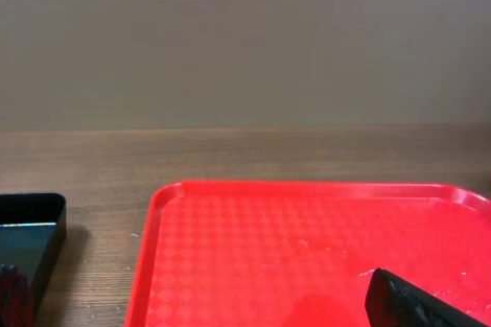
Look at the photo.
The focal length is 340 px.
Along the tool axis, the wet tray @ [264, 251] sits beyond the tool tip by 20.3 cm.
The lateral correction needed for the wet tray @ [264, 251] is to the right.
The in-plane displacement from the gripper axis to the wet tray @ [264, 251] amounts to 6.7 cm right and 15.5 cm down.
